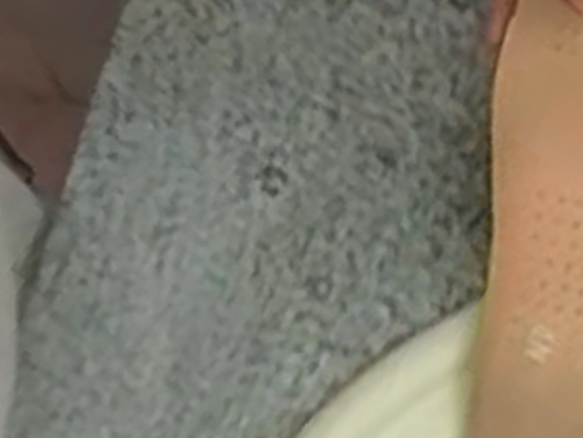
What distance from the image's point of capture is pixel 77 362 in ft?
2.079

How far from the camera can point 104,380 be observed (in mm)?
628

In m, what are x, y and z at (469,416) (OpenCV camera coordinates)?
(0.075, 0.083, 0.593)

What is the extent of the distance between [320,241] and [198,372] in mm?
80

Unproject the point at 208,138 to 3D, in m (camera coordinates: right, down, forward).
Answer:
(-0.039, -0.038, 0.673)

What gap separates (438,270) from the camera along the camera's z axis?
24.90 inches

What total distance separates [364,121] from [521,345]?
13.9cm

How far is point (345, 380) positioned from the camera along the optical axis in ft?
2.022

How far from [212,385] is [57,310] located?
0.260 ft

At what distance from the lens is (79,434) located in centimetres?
61.9

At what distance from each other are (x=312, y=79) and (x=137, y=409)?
176mm

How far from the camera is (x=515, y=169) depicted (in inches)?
23.19

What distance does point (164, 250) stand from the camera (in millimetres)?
651

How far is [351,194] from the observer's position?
65.2 centimetres

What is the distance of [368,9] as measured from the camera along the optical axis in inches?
27.37

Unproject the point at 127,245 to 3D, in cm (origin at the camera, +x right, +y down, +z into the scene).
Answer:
(-7.4, 1.2, 65.3)
